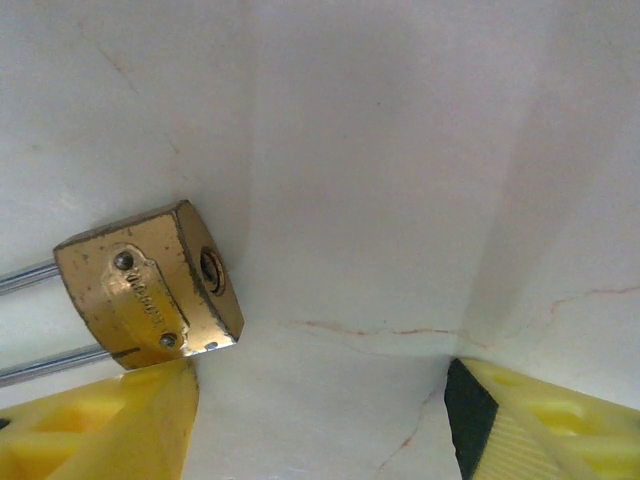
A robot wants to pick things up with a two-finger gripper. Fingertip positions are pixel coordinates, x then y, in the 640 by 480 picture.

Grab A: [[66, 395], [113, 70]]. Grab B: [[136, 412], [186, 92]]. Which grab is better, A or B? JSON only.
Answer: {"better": "B", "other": "slips"}

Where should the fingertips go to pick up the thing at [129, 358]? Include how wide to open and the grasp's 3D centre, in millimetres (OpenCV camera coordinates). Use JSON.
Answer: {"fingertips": [[56, 311], [271, 250]], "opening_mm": 50, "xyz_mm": [-33, 9, 81]}

